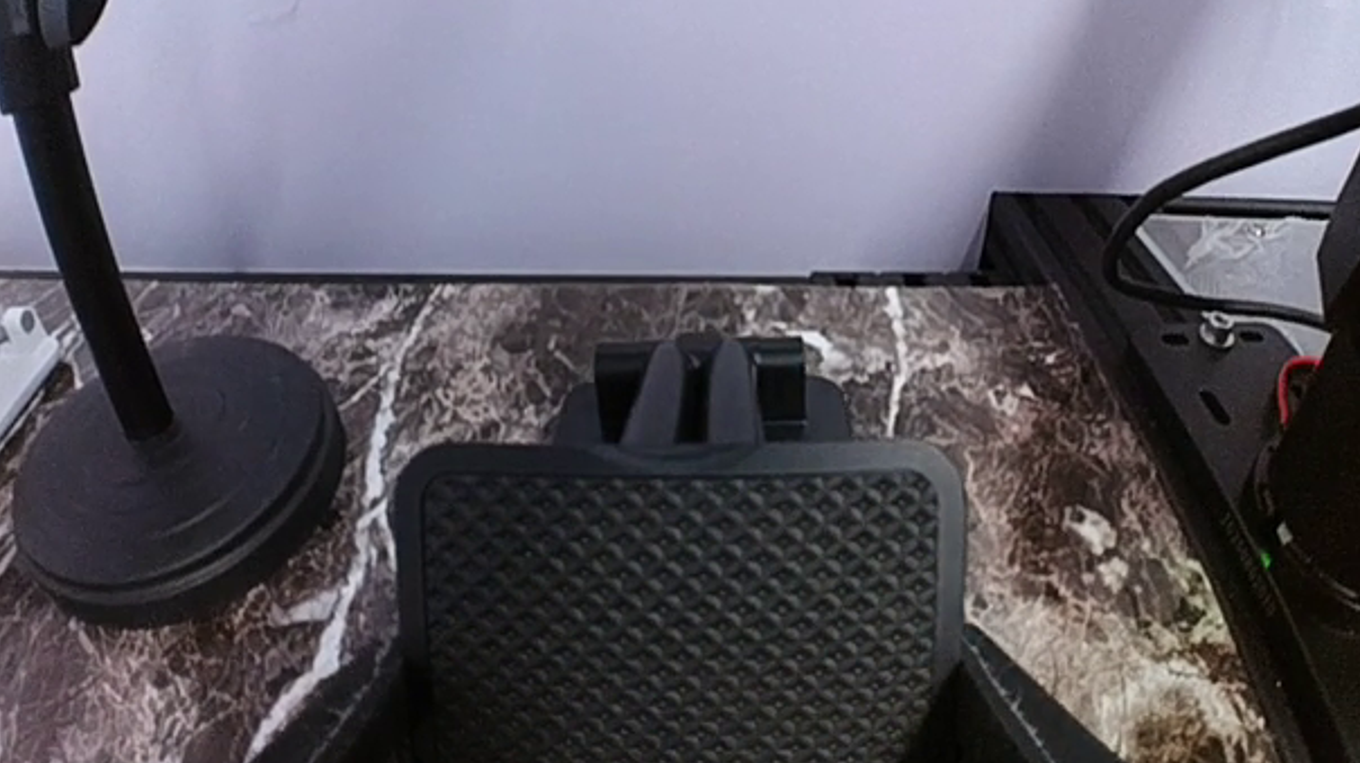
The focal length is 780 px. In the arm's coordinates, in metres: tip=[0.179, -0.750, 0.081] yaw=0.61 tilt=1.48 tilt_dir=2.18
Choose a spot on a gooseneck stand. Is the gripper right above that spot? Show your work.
Gooseneck stand: at (181, 473)
Where the gripper would land: (680, 678)
Error right in the image: about -0.134 m
Error up in the image: about 0.073 m
Image right, in the arm's axes = (cos(yaw), sin(yaw)) = (cos(0.61), sin(0.61)) = (0.820, 0.573)
Image up, in the arm's axes = (-sin(yaw), cos(yaw)) = (-0.573, 0.820)
Move = error right * image right + error up * image up = -0.134 * (0.820, 0.573) + 0.073 * (-0.573, 0.820) = (-0.152, -0.017) m
Target = tip + move = (0.179, -0.750) + (-0.152, -0.017) = (0.027, -0.767) m
Length of the move = sqrt((-0.152)^2 + (-0.017)^2) = 0.153 m
Lined up (within 0.02 m)? 0.153 >= 0.02, so no
